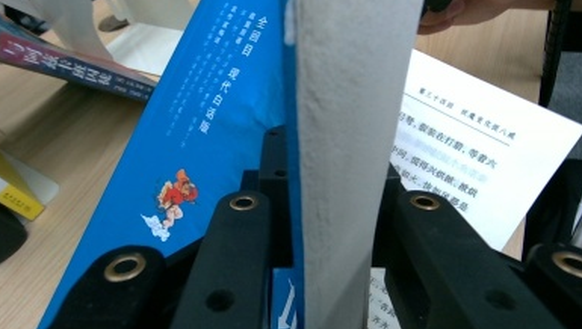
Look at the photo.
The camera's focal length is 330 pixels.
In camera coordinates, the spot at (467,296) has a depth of 5 centimeters.
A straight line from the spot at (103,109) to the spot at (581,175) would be 44 centimeters long.
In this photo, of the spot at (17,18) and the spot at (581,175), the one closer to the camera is the spot at (581,175).
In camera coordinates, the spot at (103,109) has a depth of 34 centimeters.
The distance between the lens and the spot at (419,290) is 7 centimeters.
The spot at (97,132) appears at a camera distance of 33 centimeters.
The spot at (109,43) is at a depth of 42 centimeters.
